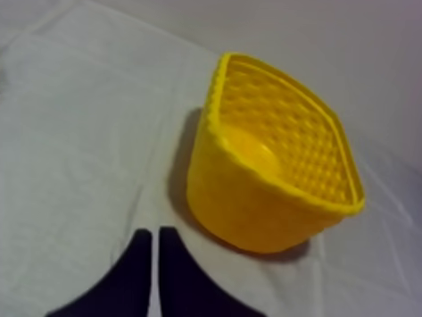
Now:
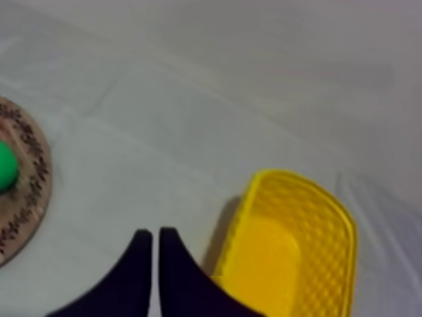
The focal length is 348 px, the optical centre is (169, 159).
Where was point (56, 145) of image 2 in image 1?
[1, 56]
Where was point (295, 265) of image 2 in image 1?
[277, 175]
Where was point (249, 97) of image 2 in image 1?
[199, 34]
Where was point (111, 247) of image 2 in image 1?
[63, 143]
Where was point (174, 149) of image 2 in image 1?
[127, 66]
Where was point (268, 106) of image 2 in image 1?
[219, 42]
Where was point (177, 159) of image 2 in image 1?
[132, 73]
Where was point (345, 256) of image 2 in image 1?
[333, 147]
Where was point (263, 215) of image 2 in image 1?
[232, 123]
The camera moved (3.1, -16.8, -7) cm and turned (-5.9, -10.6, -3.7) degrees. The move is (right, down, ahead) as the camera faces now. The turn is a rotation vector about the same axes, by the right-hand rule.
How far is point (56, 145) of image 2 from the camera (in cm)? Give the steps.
Match in image 1: (1, 56)
Lens distortion: too large to triangulate
Estimated depth ~ 48.5 cm
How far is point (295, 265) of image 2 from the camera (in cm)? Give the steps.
Match in image 1: (277, 175)
Lens distortion: too large to triangulate
Estimated depth ~ 47.1 cm
